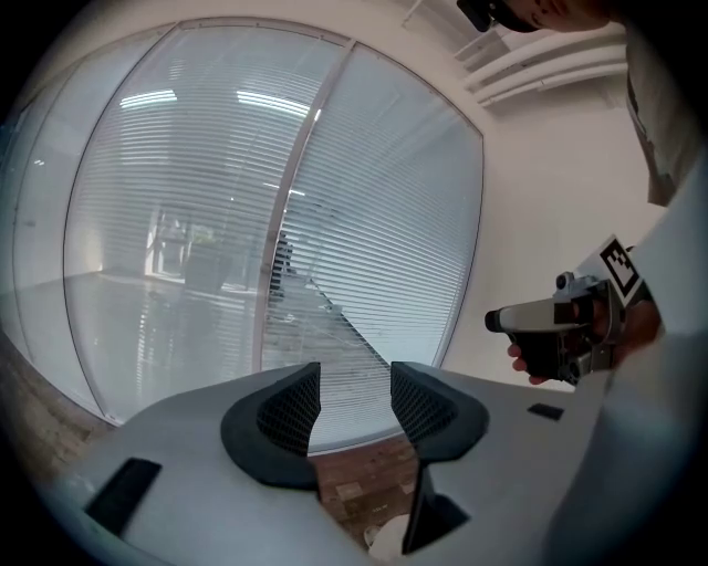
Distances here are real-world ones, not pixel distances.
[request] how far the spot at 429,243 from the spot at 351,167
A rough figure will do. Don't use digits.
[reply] Fifty-one centimetres.
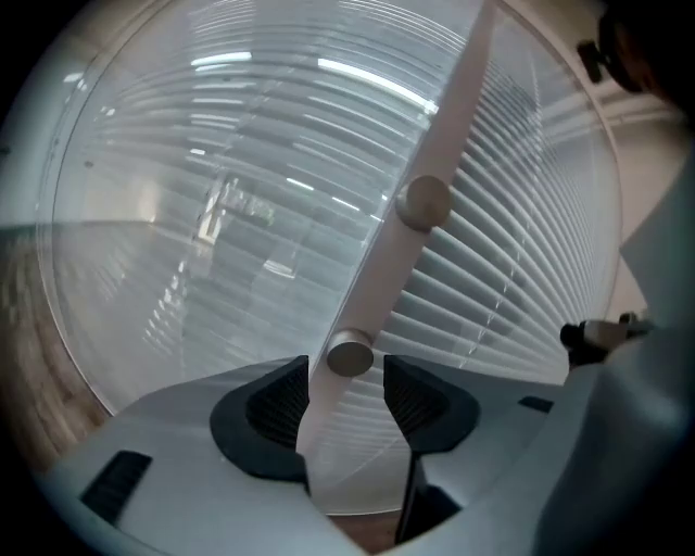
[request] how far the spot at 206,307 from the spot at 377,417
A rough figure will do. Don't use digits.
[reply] Twenty-three centimetres.
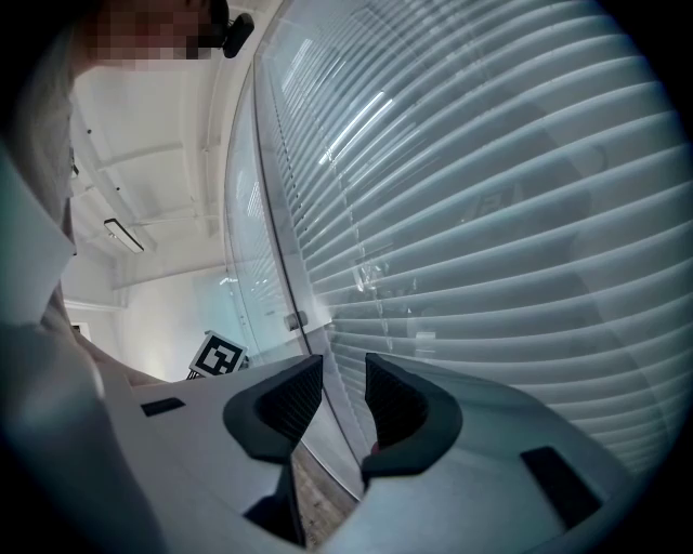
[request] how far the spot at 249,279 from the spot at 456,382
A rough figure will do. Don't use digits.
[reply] Eighty-two centimetres.
